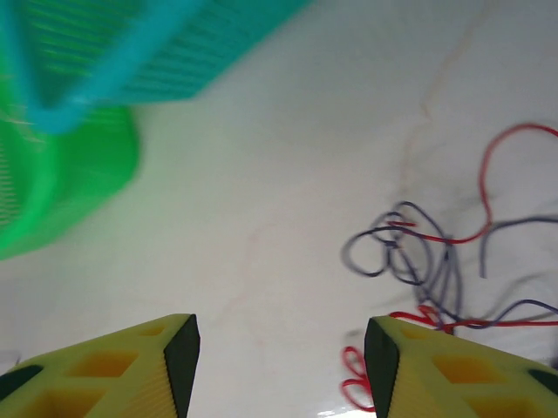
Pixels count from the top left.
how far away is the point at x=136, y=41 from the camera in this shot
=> 14.6 cm
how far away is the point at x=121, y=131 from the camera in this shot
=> 28.2 cm
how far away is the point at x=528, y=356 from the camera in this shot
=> 17.0 cm
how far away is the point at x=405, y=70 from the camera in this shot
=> 19.2 cm
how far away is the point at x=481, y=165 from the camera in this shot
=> 17.6 cm
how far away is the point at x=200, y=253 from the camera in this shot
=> 27.4 cm
